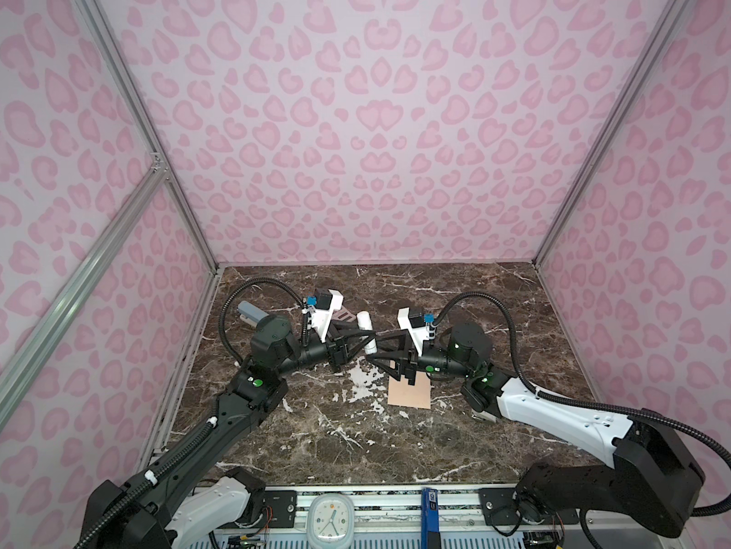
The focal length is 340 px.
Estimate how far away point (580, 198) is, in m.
1.03
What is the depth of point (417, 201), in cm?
108.6
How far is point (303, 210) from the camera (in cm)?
110.3
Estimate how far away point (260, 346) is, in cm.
53.6
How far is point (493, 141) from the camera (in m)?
0.94
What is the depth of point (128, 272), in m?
0.85
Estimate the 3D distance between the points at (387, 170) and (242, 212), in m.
0.48
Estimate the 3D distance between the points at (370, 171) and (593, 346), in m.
0.83
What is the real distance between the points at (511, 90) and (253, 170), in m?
0.71
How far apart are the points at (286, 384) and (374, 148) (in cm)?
69.0
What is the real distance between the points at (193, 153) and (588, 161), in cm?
110.5
